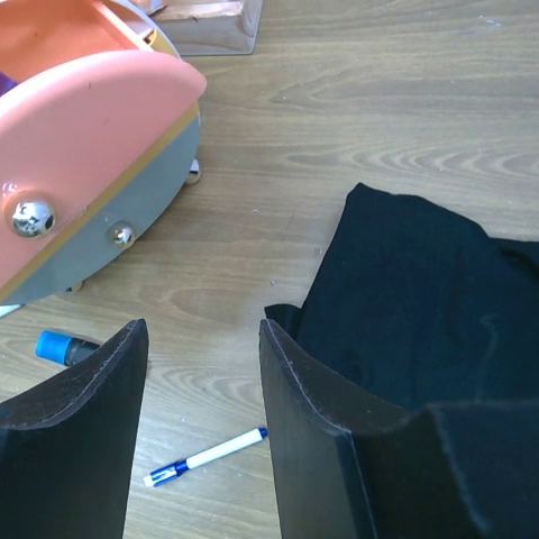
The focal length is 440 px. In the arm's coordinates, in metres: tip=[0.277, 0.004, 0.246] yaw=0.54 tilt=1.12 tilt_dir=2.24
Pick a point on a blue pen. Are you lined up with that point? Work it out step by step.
Blue pen: pixel (173, 471)
Going straight down, the gripper lands at: (283, 356)
Offset right in the image ≈ -0.094 m
Offset up in the image ≈ -0.091 m
Image right, in the arm's axes = (cos(yaw), sin(yaw)) = (cos(0.54), sin(0.54)) = (0.858, 0.514)
Image up, in the arm's axes = (-sin(yaw), cos(yaw)) = (-0.514, 0.858)
Move = offset right × image right + offset up × image up = -0.094 × (0.858, 0.514) + (-0.091) × (-0.514, 0.858) = (-0.034, -0.126) m
Target = tip + move = (0.277, 0.004) + (-0.034, -0.126) = (0.243, -0.122) m
Distance to move = √((-0.034)² + (-0.126)²) = 0.131 m
Lined up (within 0.02 m)? 0.131 ≥ 0.02, so no
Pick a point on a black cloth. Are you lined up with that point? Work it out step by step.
Black cloth: pixel (425, 309)
Going straight down, the gripper lands at: (283, 356)
Offset right in the image ≈ 0.110 m
Offset up in the image ≈ 0.031 m
Image right, in the arm's axes = (cos(yaw), sin(yaw)) = (cos(0.54), sin(0.54)) = (0.858, 0.514)
Image up, in the arm's axes = (-sin(yaw), cos(yaw)) = (-0.514, 0.858)
Move = offset right × image right + offset up × image up = 0.110 × (0.858, 0.514) + 0.031 × (-0.514, 0.858) = (0.078, 0.083) m
Target = tip + move = (0.277, 0.004) + (0.078, 0.083) = (0.355, 0.087) m
Distance to move = √(0.078² + 0.083²) = 0.114 m
Lined up (within 0.02 m)? 0.114 ≥ 0.02, so no
